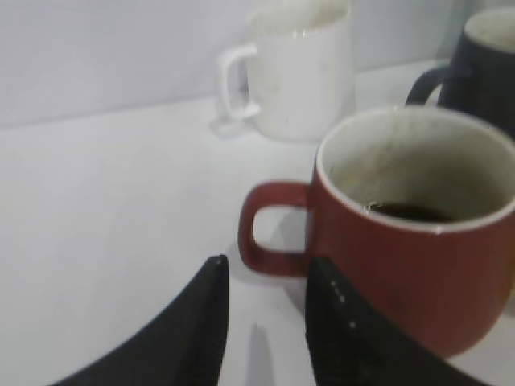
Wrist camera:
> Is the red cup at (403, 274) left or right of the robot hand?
The answer is right.
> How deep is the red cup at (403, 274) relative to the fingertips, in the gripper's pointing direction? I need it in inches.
0.6 inches more.
